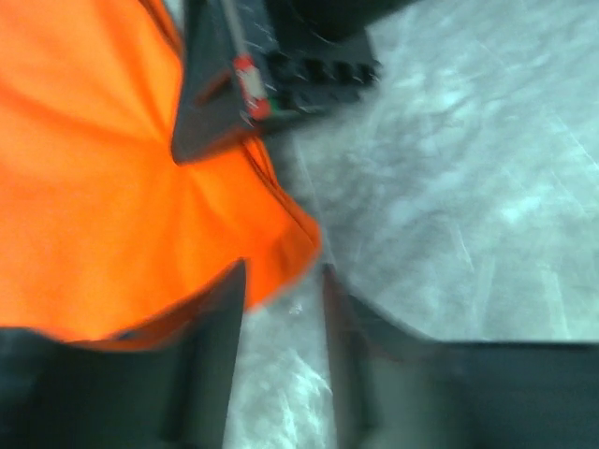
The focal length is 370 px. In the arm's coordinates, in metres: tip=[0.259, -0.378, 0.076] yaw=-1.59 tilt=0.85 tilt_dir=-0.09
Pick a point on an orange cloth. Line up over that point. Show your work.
Orange cloth: at (115, 233)
Spot straight below the gripper: (280, 255)
Gap right in the picture ≈ -0.086 m
Gap up in the picture ≈ 0.012 m
Picture right, in the arm's axes = (cos(yaw), sin(yaw)) = (cos(-1.59), sin(-1.59)) = (-0.019, -1.000)
Picture up, in the arm's axes = (-sin(yaw), cos(yaw)) = (1.000, -0.019)
Move = gap right · picture right + gap up · picture up = -0.086 · (-0.019, -1.000) + 0.012 · (1.000, -0.019) = (0.014, 0.086) m
Goal = tip + move = (0.259, -0.378) + (0.014, 0.086) = (0.273, -0.292) m
Length of the move = √(0.014² + 0.086²) = 0.087 m
Lined up before the move (within 0.02 m)? 0.087 ≥ 0.02, so no
